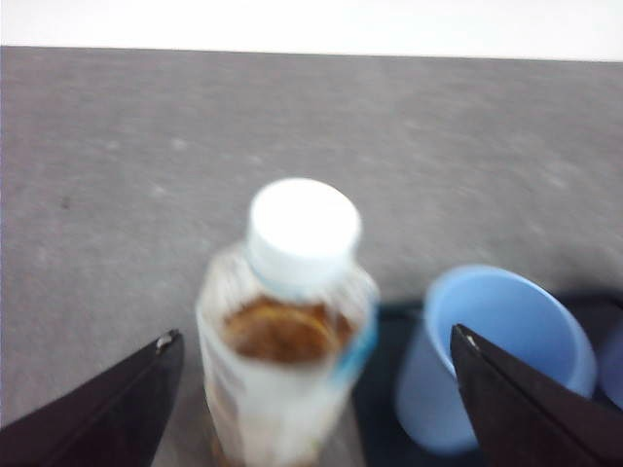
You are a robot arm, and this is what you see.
- what's the real distance the bottle at <293, 322> to the point at <505, 67>
- My estimate is 69.0 cm.
- In terms of distance from the camera, does the point at <462, 386> exceed the bottle at <293, 322>? Return a boolean.
- false
- Depth check: which is nearer the camera, the point at <112, 133> or the point at <113, 247>?
- That would be the point at <113, 247>.
- Work out how far the point at <462, 386> is from the point at <390, 254>.
- 29.9 cm or so.
- Which sits closer to the camera, the point at <307, 165> or the point at <390, 254>, in this frame?
- That would be the point at <390, 254>.
